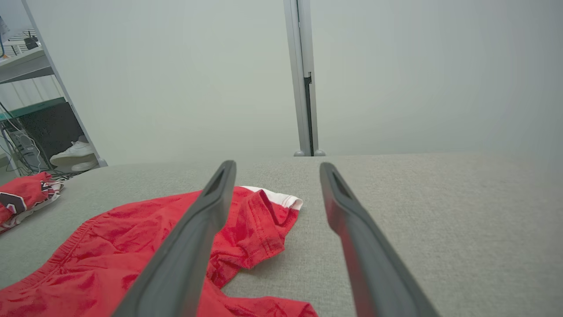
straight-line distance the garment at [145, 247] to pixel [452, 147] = 787 mm
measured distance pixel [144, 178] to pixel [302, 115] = 470 mm
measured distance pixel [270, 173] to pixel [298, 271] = 205 mm
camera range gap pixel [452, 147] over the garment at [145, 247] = 374 mm
